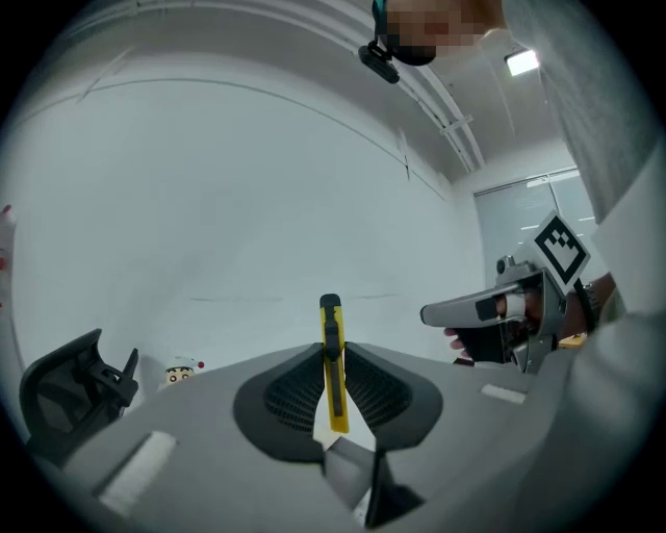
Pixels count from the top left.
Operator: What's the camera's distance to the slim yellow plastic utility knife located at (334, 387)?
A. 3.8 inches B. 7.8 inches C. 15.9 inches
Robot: A. 3.8 inches
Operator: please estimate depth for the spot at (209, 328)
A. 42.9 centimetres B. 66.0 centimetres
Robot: A. 42.9 centimetres
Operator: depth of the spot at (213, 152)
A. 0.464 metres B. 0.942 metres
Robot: A. 0.464 metres
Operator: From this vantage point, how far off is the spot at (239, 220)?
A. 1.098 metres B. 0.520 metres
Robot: B. 0.520 metres
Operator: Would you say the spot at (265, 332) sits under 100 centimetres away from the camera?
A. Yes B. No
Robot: A. Yes
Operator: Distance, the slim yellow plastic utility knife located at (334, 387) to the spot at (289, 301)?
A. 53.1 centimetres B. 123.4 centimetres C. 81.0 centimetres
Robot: A. 53.1 centimetres
